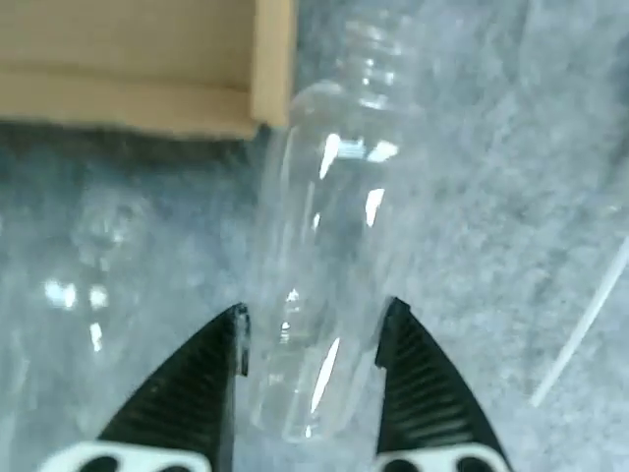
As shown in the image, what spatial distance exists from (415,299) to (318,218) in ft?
0.14

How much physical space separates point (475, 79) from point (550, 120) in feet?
0.08

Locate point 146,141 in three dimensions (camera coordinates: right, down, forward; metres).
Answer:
(-0.052, -0.027, 0.128)

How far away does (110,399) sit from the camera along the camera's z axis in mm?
177

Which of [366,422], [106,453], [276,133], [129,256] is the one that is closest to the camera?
[106,453]

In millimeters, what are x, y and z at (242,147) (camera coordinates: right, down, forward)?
(-24, -26, 127)

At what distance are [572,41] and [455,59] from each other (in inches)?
1.13

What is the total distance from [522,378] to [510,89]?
10.3 cm

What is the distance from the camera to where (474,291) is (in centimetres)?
14.5

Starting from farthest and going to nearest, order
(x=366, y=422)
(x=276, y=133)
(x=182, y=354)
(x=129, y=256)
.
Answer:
(x=366, y=422)
(x=129, y=256)
(x=276, y=133)
(x=182, y=354)

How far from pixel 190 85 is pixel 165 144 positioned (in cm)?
2.1

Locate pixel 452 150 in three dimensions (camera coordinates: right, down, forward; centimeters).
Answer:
(3.5, -2.4, 12.5)

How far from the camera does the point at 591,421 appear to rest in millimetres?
170

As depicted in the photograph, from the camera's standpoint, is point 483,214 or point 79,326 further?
point 79,326

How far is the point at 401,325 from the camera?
116 millimetres

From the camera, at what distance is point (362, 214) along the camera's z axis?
13.4 centimetres

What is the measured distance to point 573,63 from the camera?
4.45 inches

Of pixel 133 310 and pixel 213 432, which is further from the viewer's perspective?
pixel 133 310

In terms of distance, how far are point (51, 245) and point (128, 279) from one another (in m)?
0.03

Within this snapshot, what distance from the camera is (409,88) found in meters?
0.12

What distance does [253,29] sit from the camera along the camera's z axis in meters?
0.11

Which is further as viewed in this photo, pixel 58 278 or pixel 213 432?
pixel 58 278

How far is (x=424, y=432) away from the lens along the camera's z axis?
0.273ft
